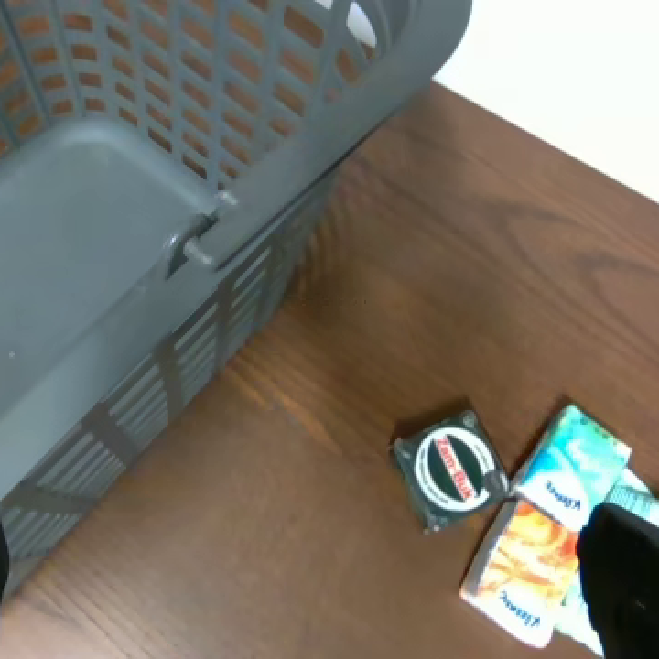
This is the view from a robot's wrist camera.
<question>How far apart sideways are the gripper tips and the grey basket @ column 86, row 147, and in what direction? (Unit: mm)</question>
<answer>160 mm to the left</answer>
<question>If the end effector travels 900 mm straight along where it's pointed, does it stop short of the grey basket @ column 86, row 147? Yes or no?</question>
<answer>no</answer>
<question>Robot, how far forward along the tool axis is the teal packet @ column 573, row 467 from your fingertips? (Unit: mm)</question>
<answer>248 mm</answer>
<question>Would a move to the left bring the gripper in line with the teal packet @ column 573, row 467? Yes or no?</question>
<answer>no</answer>
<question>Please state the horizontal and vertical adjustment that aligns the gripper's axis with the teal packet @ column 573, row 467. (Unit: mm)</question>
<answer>193 mm to the right and 187 mm down</answer>
